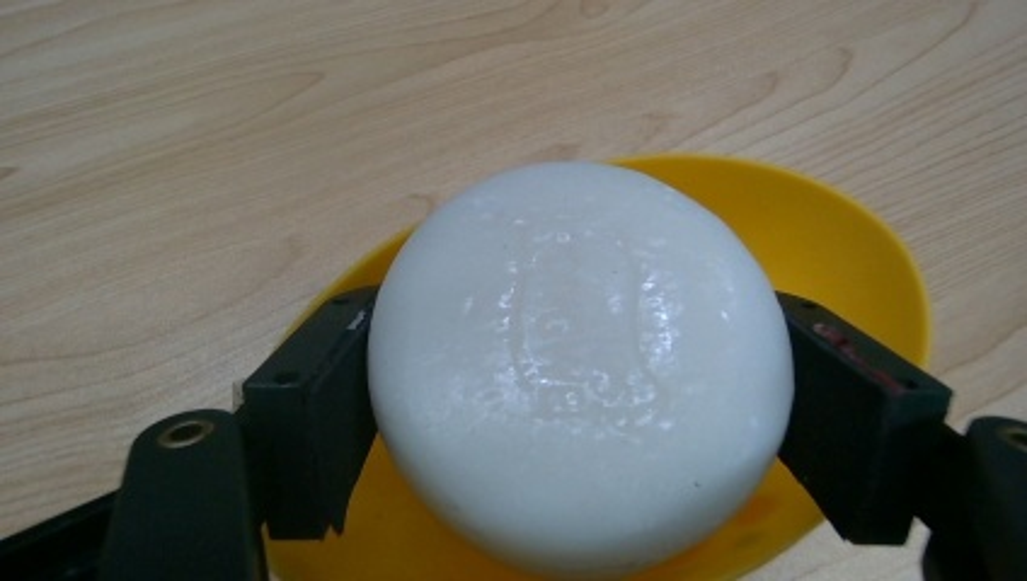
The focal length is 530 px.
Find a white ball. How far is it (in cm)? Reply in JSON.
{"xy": [580, 359], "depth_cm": 7.0}
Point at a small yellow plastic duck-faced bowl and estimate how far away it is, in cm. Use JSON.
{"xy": [832, 257], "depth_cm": 10.9}
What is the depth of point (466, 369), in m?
0.070
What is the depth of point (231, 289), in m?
0.151
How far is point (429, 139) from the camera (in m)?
0.174
